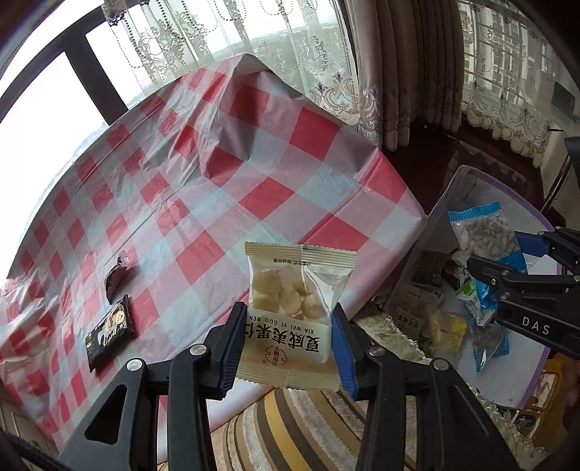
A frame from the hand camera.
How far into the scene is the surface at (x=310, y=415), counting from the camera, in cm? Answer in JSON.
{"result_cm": 11.2}
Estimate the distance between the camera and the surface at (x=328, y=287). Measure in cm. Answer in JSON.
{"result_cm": 11.4}
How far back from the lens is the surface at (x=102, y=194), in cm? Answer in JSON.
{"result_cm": 36.3}
